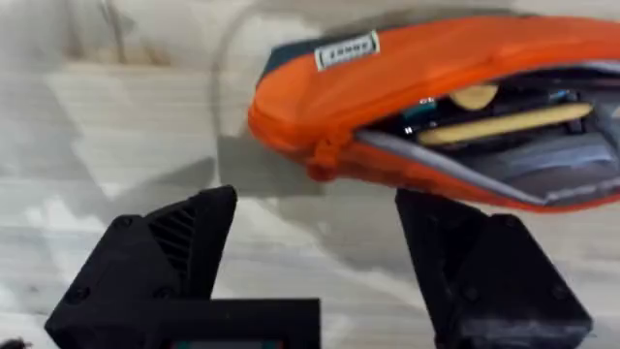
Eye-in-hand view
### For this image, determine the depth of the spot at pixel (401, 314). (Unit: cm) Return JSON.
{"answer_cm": 31.8}

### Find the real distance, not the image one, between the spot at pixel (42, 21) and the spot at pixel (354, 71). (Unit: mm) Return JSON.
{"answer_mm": 224}

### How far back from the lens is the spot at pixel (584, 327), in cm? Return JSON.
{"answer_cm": 8.8}

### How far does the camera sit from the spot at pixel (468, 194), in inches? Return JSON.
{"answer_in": 7.4}

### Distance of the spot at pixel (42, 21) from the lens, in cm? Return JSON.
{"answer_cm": 24.5}

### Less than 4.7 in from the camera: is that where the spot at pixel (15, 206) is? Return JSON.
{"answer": false}

